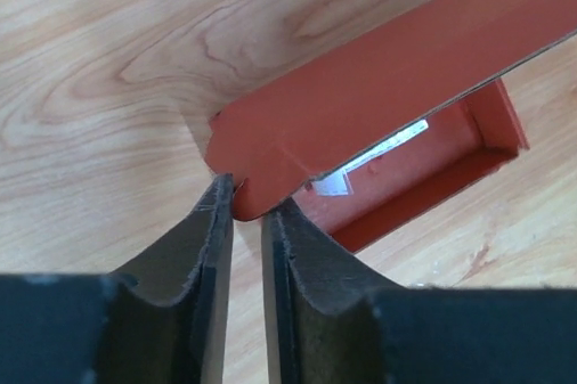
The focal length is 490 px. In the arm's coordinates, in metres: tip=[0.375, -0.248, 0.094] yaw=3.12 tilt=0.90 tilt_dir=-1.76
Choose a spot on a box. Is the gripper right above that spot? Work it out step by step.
Box: pixel (382, 128)
Going straight down, the gripper lands at: (211, 162)
Error right in the picture: about 0.029 m
Error up in the picture: about 0.018 m
Picture right, in the arm's axes = (cos(yaw), sin(yaw)) = (cos(3.12), sin(3.12)) = (-1.000, 0.022)
Picture up, in the arm's axes = (-sin(yaw), cos(yaw)) = (-0.022, -1.000)
Move = error right * picture right + error up * picture up = 0.029 * (-1.000, 0.022) + 0.018 * (-0.022, -1.000) = (-0.029, -0.017) m
Goal = tip + move = (0.375, -0.248) + (-0.029, -0.017) = (0.346, -0.265) m
Length of the move = sqrt((-0.029)^2 + (-0.017)^2) = 0.034 m
Lined up (within 0.02 m)? 0.034 >= 0.02, so no
